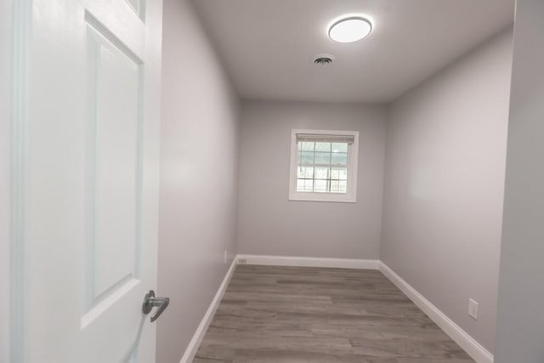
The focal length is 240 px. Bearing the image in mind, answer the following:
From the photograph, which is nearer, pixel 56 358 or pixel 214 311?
pixel 56 358

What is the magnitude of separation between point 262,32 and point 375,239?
3.02 m

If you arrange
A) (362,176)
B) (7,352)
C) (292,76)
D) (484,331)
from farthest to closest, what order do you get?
1. (362,176)
2. (292,76)
3. (484,331)
4. (7,352)

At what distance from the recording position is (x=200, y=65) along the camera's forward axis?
5.48 ft

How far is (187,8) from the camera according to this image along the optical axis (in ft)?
4.66

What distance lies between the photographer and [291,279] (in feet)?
10.2

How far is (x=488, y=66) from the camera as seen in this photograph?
1.80 metres

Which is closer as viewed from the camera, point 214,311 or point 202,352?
point 202,352

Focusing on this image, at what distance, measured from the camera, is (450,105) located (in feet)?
7.10

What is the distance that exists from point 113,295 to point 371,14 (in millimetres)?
1999

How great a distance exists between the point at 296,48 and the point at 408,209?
7.02 feet

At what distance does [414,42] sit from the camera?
6.28ft

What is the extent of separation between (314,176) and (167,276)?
275 centimetres

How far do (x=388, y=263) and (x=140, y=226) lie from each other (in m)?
3.35

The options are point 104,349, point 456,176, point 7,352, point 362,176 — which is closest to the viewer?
point 7,352

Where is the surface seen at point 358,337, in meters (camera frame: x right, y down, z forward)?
(0.71, 1.28, 2.00)

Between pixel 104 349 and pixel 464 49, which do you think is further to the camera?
pixel 464 49

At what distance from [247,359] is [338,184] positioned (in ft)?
8.41

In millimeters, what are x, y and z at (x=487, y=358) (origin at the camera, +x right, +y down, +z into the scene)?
(1510, 1239, 1705)

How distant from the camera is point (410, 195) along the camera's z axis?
2793 millimetres

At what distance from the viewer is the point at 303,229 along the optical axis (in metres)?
3.54

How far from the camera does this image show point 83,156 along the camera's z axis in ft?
1.57

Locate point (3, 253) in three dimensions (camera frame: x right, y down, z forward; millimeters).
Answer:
(-367, 99, 333)
